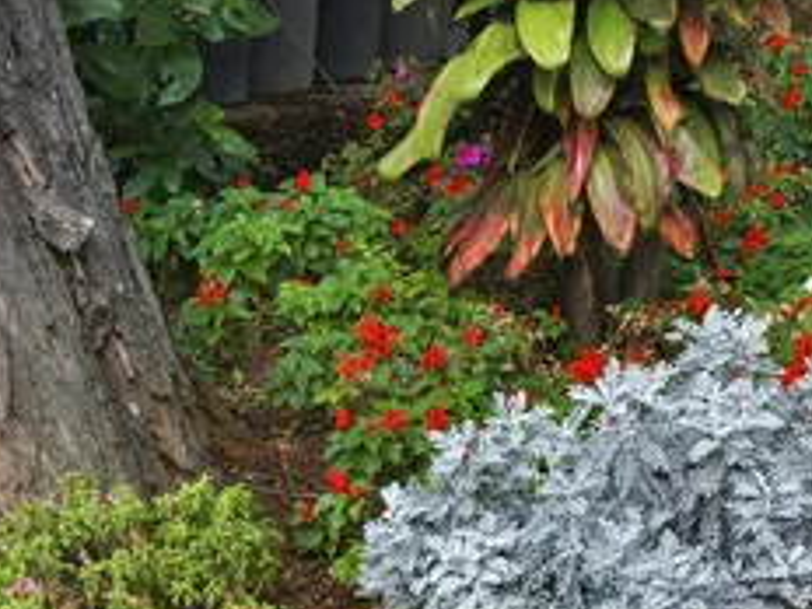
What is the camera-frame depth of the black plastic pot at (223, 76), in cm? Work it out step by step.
Edges: (226, 40), (226, 106)
Real span across the line of sight ≈ 22.4 cm
Apparent span = 106 - 40 = 66 px
Focal length ≈ 2380 px
Distance = focal length * real span / apparent span = 2380 * 22.4 / 66 = 807.8 cm
